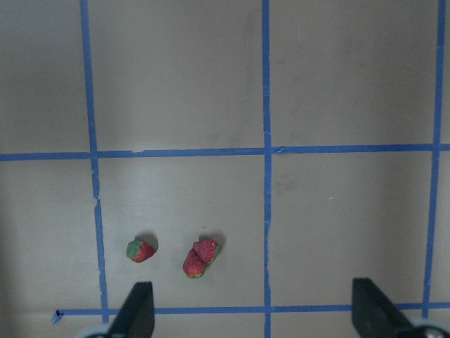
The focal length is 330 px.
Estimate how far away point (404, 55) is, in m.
0.44
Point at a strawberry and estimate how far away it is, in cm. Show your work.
Location: (139, 250)
Opposite edges: (128, 245), (149, 257)
Apparent span = √((149 − 128)² + (257 − 245)²) = 24 px
Actual span ≈ 3.4 cm
Distance = focal length × actual span / apparent span = 330 × 3.4 / 24 = 46.8 cm
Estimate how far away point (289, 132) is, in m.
0.46
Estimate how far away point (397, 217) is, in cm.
47.1
